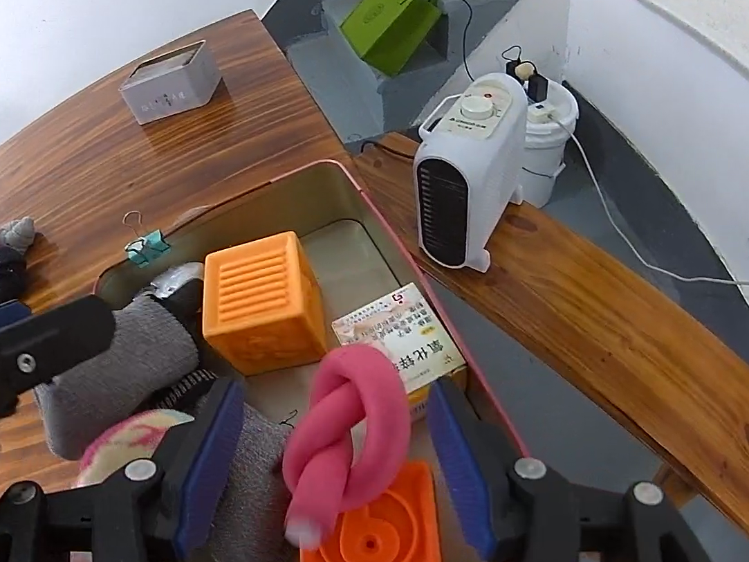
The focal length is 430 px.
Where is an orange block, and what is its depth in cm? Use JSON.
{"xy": [263, 303], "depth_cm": 20.5}
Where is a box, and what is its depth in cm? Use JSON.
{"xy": [175, 82], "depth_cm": 43.6}
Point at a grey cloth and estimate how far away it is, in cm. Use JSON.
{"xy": [152, 350], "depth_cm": 18.4}
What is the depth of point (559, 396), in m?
0.84
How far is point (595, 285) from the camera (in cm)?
54.7
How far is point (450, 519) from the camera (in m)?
0.17
